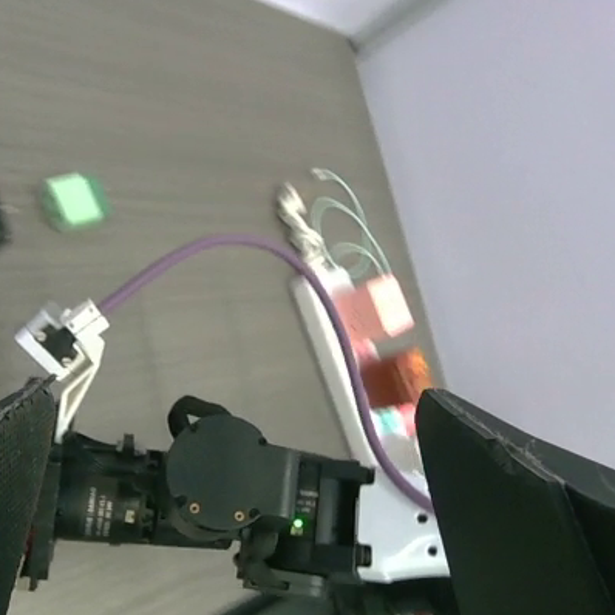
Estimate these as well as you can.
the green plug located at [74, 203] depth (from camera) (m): 0.508
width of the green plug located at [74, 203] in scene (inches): 2.0
